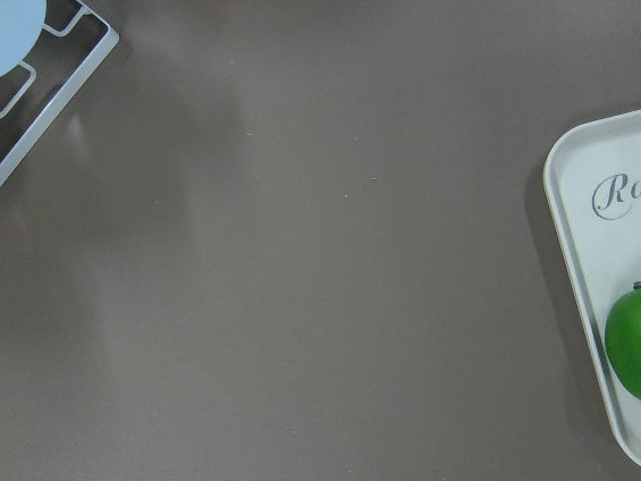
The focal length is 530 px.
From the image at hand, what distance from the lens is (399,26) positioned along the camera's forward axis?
0.360 metres

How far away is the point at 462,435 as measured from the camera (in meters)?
0.338

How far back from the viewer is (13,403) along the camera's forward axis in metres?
0.358

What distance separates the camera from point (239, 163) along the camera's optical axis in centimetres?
36.0

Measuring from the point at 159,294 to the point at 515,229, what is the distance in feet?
0.790

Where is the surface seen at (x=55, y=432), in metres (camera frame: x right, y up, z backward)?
(-0.180, -0.130, -0.355)

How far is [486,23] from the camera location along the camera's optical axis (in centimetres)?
35.7

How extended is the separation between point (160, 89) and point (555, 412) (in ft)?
1.113

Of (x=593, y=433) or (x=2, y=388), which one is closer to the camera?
(x=593, y=433)

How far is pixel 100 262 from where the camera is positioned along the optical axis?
36.1 cm

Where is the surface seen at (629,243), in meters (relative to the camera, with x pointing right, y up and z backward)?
(0.197, -0.002, -0.339)

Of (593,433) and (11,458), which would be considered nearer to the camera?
(593,433)

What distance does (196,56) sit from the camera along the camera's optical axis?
1.207 feet

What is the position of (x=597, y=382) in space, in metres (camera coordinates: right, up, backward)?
(0.175, -0.090, -0.335)

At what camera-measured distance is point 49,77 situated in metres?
0.370

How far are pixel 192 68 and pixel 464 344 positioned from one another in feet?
0.862

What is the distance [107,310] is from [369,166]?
20.3 cm

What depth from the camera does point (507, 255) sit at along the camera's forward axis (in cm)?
34.5

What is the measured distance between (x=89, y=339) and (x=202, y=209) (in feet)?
0.386

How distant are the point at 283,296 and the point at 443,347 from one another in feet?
0.359
